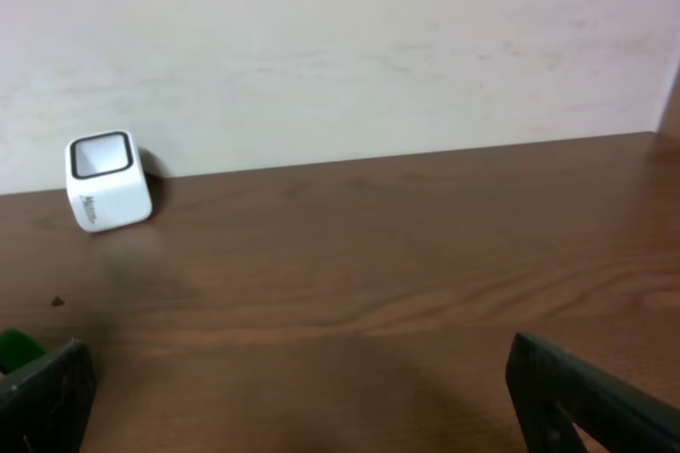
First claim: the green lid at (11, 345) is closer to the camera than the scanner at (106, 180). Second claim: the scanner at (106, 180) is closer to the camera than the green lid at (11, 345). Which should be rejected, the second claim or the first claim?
the second claim
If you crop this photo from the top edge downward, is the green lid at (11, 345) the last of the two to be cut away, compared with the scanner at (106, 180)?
yes
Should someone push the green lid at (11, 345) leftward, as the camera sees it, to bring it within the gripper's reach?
no
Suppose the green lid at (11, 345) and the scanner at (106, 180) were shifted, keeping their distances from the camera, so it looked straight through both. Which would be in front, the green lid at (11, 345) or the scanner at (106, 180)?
the green lid
